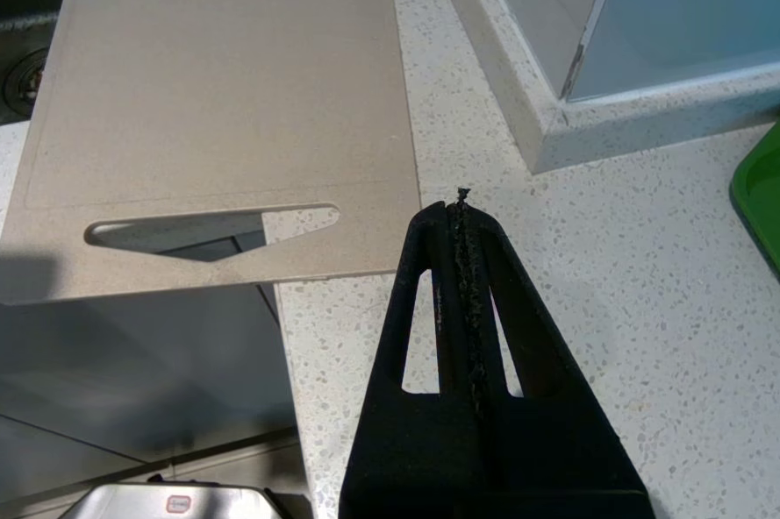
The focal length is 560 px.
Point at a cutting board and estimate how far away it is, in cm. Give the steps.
Pixel: (219, 110)
Edges: (34, 116), (404, 85)
Size in the image = sqrt((404 - 34)^2 + (116 - 85)^2) = 371 px
True size: about 24.8 cm
Distance = focal length * true size / size in the image = 560 * 24.8 / 371 = 37.4 cm
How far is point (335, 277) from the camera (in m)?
0.320
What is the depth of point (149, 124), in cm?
36.8
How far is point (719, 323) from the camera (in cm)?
30.9
